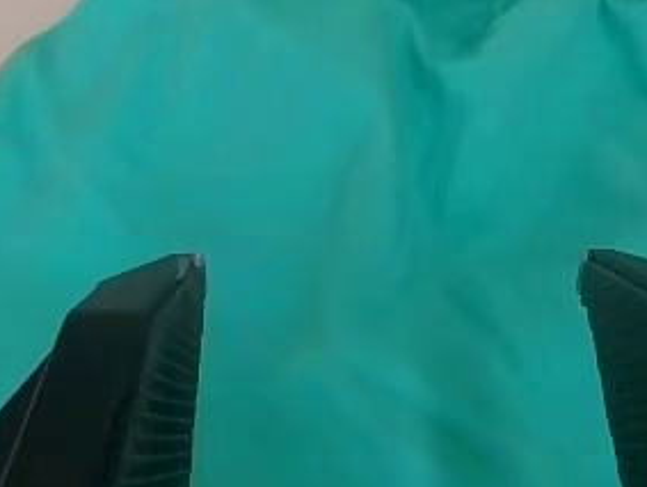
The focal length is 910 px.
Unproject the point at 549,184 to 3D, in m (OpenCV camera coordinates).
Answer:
(0.049, -0.013, 0.193)

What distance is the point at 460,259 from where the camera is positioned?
0.607ft

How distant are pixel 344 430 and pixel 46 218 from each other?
90 mm

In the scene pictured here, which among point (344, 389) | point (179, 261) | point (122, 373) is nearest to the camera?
point (122, 373)

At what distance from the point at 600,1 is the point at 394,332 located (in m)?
0.103

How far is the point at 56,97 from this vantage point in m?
0.224

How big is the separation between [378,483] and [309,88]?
3.61 inches

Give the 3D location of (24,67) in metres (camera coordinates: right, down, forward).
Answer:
(-0.080, -0.047, 0.237)

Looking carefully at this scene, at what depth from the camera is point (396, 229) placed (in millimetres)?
187

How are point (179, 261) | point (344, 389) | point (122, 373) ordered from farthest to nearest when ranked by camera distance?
point (344, 389), point (179, 261), point (122, 373)

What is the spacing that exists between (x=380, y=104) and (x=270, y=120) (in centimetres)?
2.5

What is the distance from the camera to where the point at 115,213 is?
7.97 inches

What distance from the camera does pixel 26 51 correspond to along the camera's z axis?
9.61 inches

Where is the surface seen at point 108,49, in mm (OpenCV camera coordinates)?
(-55, -50, 227)

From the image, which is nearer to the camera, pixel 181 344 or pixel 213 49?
pixel 181 344

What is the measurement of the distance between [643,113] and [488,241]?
0.051m

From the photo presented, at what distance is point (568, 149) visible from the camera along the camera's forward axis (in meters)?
0.197

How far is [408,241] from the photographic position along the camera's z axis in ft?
0.612

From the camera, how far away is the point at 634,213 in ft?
0.611

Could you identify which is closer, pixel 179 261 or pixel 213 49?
pixel 179 261

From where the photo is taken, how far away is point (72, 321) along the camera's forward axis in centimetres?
8.0

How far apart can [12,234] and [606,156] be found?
0.135 m
